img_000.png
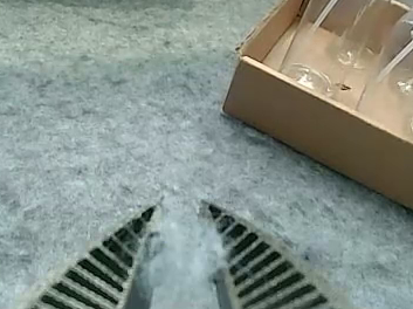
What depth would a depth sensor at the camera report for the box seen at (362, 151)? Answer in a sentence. From where the picture was taken, the box seen at (362, 151) is about 0.287 m away.
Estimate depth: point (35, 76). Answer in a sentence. In camera coordinates, point (35, 76) has a depth of 0.299 m.
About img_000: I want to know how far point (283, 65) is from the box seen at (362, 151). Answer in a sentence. The straight-line distance between point (283, 65) and the box seen at (362, 151) is 0.091 m.
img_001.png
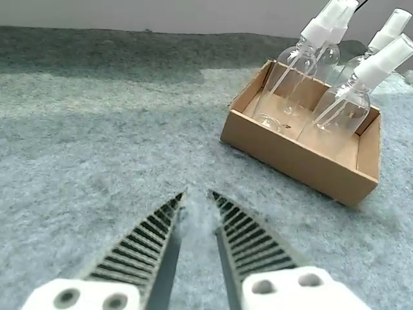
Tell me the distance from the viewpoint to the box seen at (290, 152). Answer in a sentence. From the viewpoint of this photo, the box seen at (290, 152) is 0.282 m away.
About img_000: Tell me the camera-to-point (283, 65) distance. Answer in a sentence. From the lens, point (283, 65) is about 0.349 m away.
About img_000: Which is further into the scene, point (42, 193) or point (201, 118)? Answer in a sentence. Of point (42, 193) and point (201, 118), the one sitting further away is point (201, 118).
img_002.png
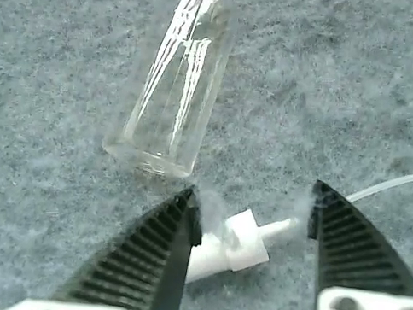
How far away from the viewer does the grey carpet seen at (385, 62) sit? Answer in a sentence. Looking through the camera, the grey carpet seen at (385, 62) is about 0.199 m away.
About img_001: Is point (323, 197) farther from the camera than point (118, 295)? yes
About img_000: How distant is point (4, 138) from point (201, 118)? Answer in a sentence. The vector from point (201, 118) to point (4, 138) has a length of 0.109 m.
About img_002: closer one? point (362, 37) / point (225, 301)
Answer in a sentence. Comparing point (362, 37) with point (225, 301), the nearer to the camera is point (225, 301).
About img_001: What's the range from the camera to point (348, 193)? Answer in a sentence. Seen from the camera, point (348, 193) lies at a depth of 0.280 m.
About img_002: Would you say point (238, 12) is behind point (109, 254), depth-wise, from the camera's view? yes
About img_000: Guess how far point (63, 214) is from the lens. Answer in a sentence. In camera coordinates, point (63, 214) has a depth of 0.241 m.
